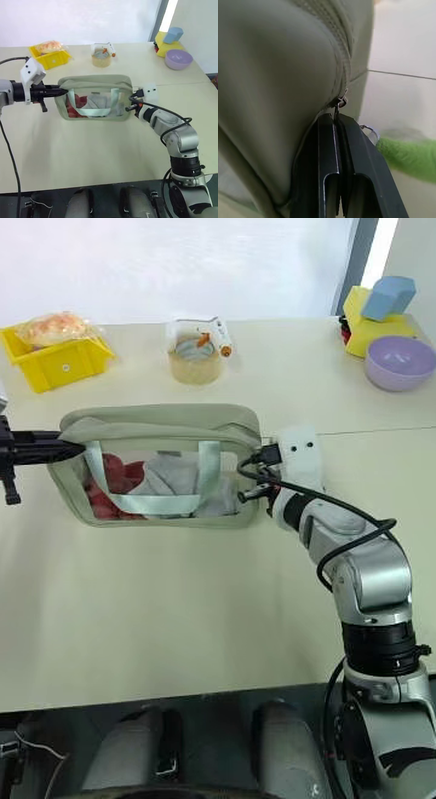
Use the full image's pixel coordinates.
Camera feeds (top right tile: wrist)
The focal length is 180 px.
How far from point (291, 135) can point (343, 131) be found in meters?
0.020

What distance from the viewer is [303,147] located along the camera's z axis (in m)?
0.065

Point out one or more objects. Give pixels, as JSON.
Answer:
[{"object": "keychain", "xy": [418, 160]}]

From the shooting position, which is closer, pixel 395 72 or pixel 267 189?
pixel 267 189

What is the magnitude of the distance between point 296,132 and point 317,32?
3.9 cm

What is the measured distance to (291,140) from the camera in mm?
68

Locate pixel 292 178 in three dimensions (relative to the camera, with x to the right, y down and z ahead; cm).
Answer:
(-1.2, 2.3, 5.9)

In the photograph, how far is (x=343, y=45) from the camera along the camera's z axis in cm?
7.9

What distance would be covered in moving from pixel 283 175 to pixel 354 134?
0.030 meters

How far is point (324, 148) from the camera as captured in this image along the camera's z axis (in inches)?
2.49

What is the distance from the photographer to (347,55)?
0.082 m

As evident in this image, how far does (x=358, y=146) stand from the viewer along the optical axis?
6.5 centimetres

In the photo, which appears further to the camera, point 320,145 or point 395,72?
point 395,72

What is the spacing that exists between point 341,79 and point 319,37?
0.076 ft

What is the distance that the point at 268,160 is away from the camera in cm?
6.0

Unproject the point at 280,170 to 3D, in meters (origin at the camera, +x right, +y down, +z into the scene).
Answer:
(-0.017, 0.022, 0.062)

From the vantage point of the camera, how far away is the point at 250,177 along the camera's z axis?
0.192 ft
